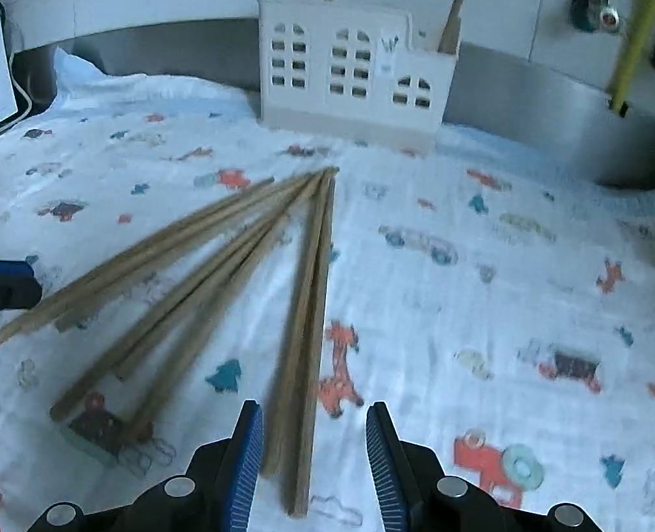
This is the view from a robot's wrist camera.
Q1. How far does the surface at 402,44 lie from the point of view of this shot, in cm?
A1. 31.8 centimetres

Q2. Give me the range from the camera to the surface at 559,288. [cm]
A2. 24.4 centimetres

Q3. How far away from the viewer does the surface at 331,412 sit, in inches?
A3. 6.5 inches

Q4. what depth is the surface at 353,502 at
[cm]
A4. 13.4 centimetres

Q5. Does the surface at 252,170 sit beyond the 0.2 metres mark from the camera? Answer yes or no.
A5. Yes

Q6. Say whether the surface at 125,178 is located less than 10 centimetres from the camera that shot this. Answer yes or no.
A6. No

